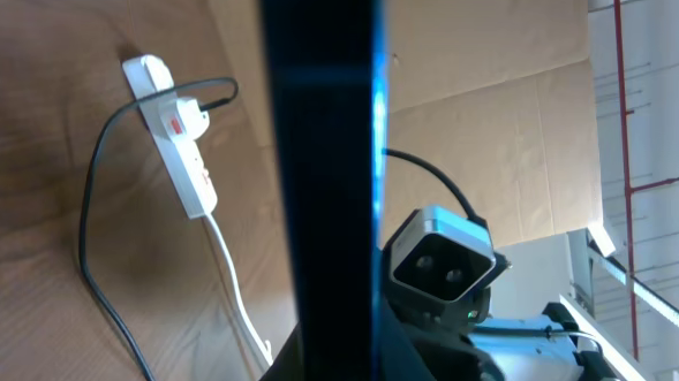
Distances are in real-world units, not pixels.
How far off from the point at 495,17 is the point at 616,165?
3233 mm

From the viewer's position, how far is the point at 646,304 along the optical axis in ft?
11.729

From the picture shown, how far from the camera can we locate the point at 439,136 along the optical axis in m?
0.882

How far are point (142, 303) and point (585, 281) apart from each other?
14.217ft

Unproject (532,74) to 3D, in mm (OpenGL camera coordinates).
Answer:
(433, 262, -820)

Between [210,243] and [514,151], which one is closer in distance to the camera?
[210,243]

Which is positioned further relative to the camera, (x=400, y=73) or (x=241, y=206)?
(x=400, y=73)

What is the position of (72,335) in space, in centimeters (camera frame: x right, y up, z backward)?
(-20.0, -10.9, -28.5)

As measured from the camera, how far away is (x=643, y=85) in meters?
2.968

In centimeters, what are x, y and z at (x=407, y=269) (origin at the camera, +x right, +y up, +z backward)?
(3.6, -4.2, -20.0)

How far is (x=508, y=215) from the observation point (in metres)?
0.945

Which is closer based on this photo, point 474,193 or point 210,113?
point 210,113

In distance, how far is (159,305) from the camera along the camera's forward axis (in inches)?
15.58

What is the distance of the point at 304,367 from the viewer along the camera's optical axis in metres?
0.062

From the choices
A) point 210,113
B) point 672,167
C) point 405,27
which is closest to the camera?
point 210,113

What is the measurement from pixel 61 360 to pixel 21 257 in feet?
0.259

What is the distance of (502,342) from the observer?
1.113 feet

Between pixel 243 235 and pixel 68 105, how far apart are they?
0.383 m

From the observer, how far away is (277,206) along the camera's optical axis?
37.78 inches

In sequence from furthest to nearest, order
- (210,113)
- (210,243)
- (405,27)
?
1. (405,27)
2. (210,113)
3. (210,243)

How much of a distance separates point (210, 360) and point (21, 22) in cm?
39.4

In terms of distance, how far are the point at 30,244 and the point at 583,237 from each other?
420.0cm

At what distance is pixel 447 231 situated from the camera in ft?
0.614
